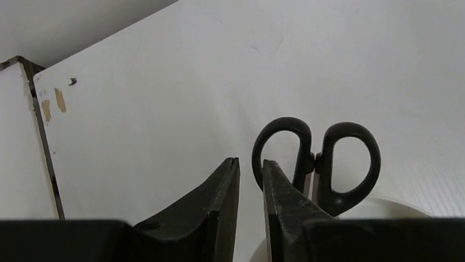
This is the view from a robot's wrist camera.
What's the camera's distance to the black-handled scissors at pixel 330,206? No need to be exact.
Around 14 cm.
Is the gripper currently to the right of the black-handled scissors at pixel 330,206, so that it must move left? (Y/N)
N.
